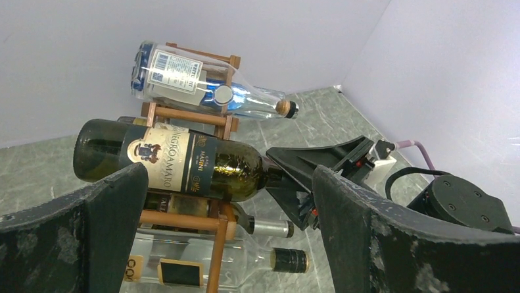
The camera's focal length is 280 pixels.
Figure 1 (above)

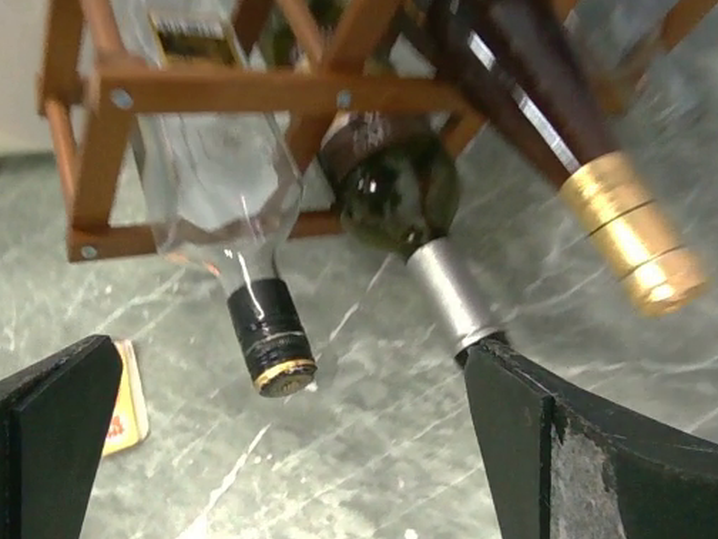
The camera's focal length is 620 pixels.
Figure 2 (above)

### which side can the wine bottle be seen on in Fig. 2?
Right.

